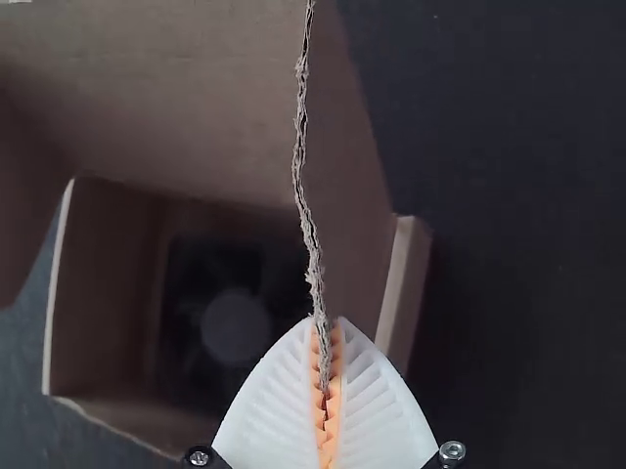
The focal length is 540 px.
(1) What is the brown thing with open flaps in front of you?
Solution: It is an open cardboard box.
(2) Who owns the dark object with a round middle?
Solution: I can't tell who owns it from this photo.
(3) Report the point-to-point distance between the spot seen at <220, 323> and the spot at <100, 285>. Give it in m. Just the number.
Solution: 0.07
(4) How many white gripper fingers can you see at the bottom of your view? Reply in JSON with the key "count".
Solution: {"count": 2}
